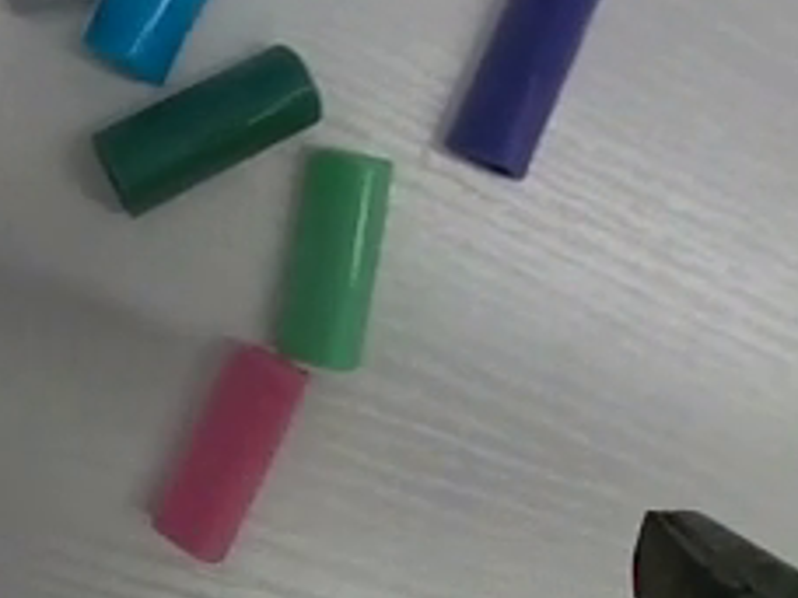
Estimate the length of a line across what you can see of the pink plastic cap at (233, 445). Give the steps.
Physical span ≈ 3.1 cm
Opposite edges: (184, 551), (275, 358)
Span in the image = √((275 - 184)² + (551 - 358)²) = 213 px
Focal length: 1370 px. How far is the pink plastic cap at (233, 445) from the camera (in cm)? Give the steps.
Depth = focal length · physical span / span in the image = 1370 · 3.1 / 213 = 19.9 cm
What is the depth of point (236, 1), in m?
0.188
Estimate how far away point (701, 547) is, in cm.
12.9
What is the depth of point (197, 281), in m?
0.195
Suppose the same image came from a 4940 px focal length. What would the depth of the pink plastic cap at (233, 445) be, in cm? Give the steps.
Depth = focal length · physical span / span in the image = 4940 · 3.1 / 213 = 71.9 cm
